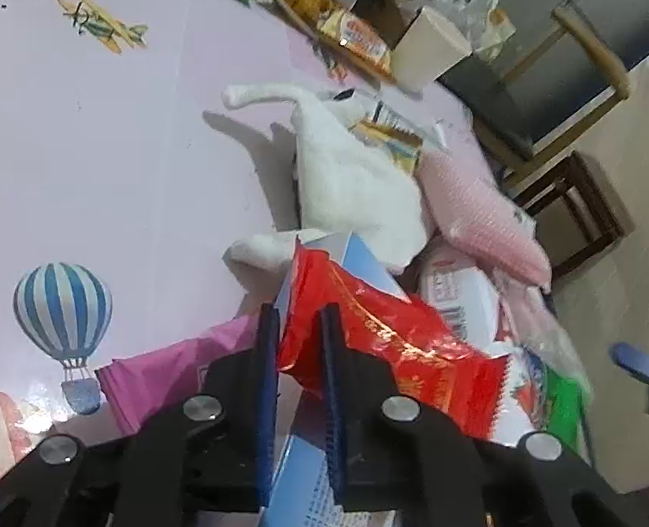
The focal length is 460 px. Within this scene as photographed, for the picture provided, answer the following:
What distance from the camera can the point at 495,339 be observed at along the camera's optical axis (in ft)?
0.71

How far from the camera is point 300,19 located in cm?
40.3

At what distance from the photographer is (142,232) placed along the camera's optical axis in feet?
0.67

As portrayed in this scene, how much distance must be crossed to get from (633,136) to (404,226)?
5.553ft

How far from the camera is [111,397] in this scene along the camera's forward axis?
0.361 feet

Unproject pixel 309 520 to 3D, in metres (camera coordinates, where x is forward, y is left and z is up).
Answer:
(0.128, 0.003, -0.080)

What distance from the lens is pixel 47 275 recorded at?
0.16 m

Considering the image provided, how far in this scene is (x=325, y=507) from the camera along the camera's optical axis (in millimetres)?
135

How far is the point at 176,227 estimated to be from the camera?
0.714 ft

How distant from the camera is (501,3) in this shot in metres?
1.68

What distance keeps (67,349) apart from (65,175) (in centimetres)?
8.4

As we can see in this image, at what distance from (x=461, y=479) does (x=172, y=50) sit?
306 millimetres

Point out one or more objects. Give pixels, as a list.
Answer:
- red wrapper (382, 349)

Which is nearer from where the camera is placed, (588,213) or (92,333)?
(92,333)

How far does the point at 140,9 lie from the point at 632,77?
189.9cm

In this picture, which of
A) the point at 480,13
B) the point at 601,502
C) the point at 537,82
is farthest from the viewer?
the point at 537,82

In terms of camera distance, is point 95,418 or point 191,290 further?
point 191,290

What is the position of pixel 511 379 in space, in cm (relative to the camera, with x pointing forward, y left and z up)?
(19.7, -8.6, -5.4)
